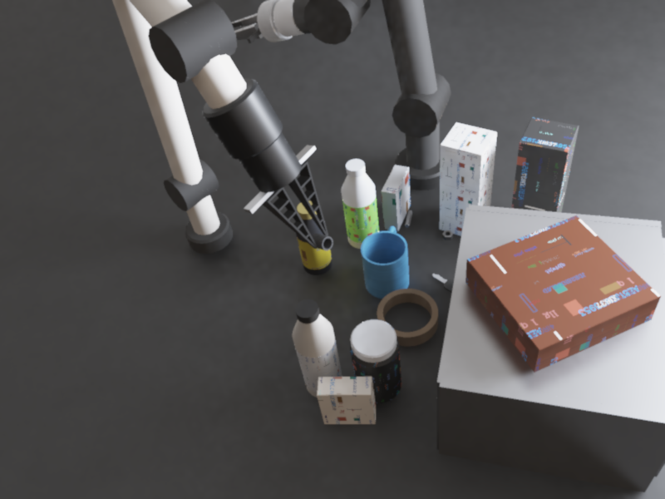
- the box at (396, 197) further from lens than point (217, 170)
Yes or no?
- No.
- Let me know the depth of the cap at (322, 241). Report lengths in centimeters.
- Approx. 83.3 centimeters.
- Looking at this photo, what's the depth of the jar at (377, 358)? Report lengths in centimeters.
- Approx. 81.8 centimeters.
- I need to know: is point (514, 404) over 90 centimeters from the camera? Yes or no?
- No.
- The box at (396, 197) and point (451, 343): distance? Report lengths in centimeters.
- Approx. 37.7 centimeters.
